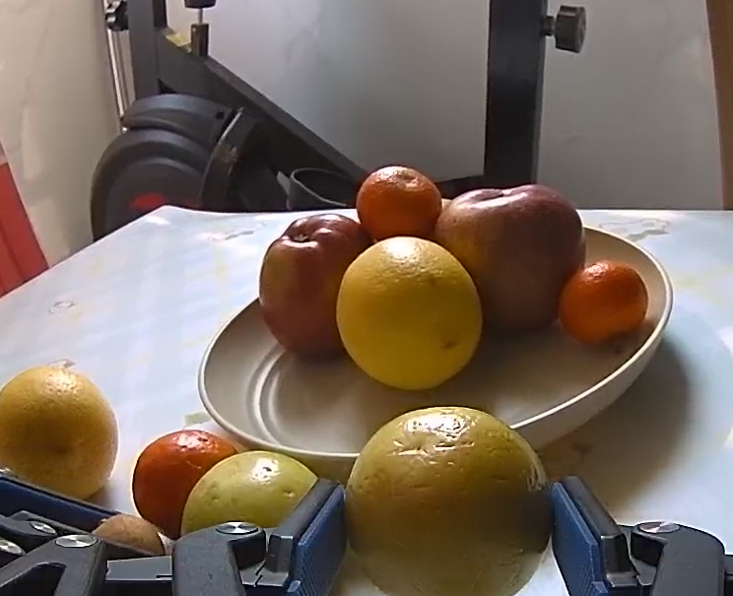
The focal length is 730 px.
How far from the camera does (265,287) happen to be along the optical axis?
32.4 centimetres

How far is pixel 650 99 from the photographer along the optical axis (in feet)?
3.27

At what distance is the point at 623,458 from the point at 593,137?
3.046 ft

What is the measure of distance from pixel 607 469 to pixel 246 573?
162 mm

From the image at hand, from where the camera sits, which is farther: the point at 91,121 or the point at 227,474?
the point at 91,121

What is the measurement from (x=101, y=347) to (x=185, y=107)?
706mm

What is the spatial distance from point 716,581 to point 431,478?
0.187 feet

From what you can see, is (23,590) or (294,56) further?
(294,56)

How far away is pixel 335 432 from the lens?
0.28 metres

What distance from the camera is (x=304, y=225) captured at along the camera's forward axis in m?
0.33

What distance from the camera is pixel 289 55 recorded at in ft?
4.19

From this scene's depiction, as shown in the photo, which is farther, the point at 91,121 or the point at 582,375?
the point at 91,121

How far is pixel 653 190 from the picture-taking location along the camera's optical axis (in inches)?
41.47

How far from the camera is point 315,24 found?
1.23m

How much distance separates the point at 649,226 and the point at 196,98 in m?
0.82

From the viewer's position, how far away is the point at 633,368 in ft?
0.75

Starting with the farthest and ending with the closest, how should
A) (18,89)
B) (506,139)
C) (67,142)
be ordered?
(67,142) → (18,89) → (506,139)

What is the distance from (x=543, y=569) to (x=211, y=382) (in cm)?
15.9

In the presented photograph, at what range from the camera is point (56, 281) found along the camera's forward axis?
0.59 m

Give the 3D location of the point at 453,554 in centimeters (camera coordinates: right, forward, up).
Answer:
(1.4, 12.1, -4.4)

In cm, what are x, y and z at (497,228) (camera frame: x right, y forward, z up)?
(5.2, 28.9, 2.8)

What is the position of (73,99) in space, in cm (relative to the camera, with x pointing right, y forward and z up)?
(-58.9, 134.8, 39.2)

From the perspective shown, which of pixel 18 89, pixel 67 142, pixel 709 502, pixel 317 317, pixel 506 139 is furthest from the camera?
pixel 67 142
